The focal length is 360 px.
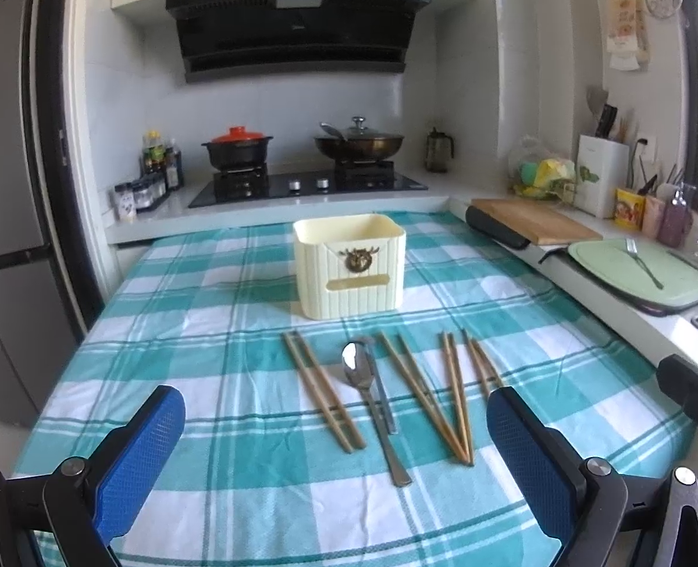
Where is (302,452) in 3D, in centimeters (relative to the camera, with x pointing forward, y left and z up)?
(32.7, 4.5, -16.7)

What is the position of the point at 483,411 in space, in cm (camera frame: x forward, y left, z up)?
(37.0, -15.4, -14.4)

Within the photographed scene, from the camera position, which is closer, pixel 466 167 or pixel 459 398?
pixel 459 398

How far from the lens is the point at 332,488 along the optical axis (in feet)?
0.945

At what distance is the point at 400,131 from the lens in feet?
4.821

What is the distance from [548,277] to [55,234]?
4.015ft

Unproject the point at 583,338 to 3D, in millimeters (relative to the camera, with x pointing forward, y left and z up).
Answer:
(474, -369, -85)

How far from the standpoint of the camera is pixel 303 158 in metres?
1.447

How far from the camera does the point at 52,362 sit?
2.991ft

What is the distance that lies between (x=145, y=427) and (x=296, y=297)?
53.1 cm

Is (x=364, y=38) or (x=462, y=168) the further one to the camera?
(x=462, y=168)

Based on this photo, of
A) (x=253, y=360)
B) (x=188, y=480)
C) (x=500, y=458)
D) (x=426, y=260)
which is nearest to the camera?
(x=188, y=480)

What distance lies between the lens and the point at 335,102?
136.8cm

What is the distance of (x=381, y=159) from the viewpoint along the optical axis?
1.178m

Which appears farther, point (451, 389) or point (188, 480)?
point (451, 389)

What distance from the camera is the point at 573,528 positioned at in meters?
0.054

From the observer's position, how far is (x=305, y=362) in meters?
0.458

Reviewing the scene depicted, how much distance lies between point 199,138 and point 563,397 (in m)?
1.481

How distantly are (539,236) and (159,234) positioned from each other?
3.111 ft

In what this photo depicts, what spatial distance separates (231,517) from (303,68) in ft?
4.677

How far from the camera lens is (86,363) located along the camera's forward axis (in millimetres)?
425

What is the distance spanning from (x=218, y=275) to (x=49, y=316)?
71.4cm

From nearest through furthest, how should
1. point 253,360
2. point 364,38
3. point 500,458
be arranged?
1. point 500,458
2. point 253,360
3. point 364,38
